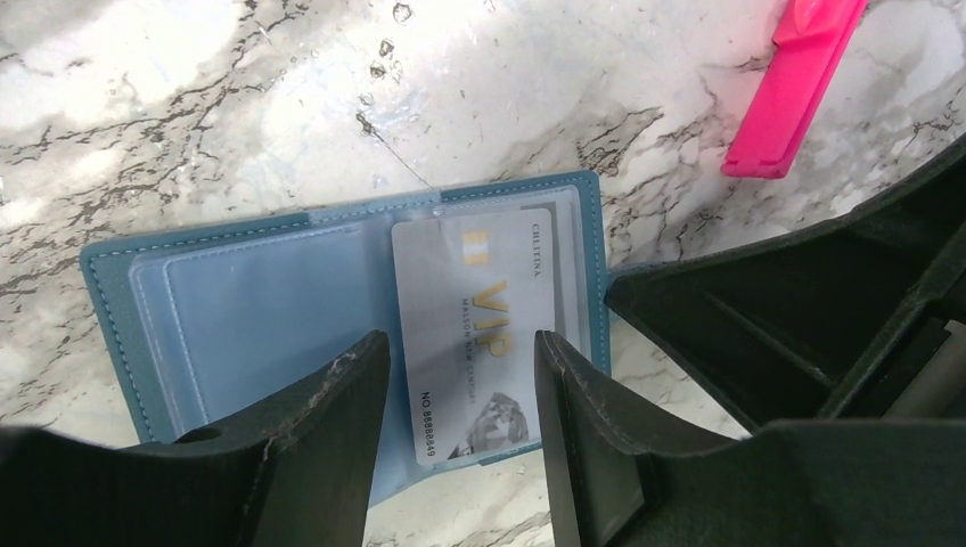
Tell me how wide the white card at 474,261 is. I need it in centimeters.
It measures about 5.4 cm.
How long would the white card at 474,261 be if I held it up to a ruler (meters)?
My estimate is 0.085 m.
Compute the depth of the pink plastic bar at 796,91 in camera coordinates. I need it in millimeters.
About 185 mm.
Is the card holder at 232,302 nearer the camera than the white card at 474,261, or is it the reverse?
Going with the card holder.
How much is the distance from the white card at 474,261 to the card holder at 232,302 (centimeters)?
That's roughly 7.4 cm.
